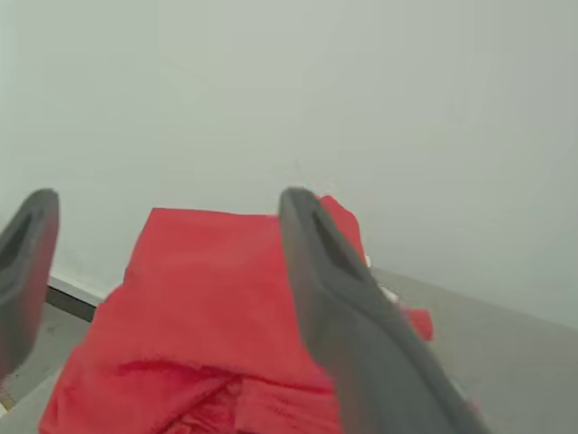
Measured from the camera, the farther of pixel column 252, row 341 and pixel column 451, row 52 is pixel column 451, row 52.
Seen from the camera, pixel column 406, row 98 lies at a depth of 63.8 centimetres.
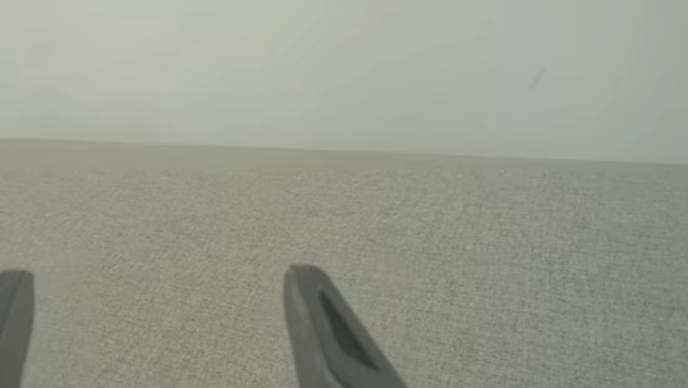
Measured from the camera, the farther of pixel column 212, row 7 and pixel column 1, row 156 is pixel column 212, row 7.
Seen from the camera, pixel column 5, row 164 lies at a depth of 47.2 centimetres.
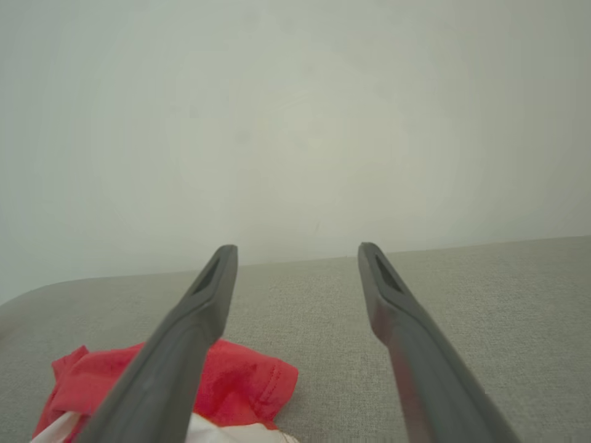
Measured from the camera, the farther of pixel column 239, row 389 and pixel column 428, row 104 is pixel column 428, row 104.
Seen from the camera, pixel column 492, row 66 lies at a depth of 45.9 centimetres.
